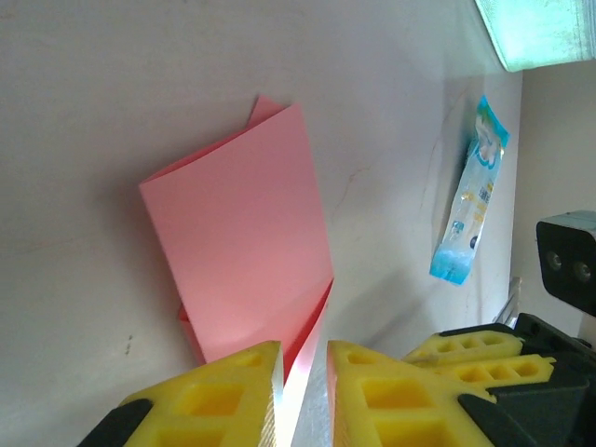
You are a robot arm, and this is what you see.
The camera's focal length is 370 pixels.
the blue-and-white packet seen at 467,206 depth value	34.5 cm
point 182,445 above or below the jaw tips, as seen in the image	below
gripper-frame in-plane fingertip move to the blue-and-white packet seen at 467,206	right: 15.7 cm / down: 6.3 cm
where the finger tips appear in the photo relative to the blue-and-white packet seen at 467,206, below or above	below
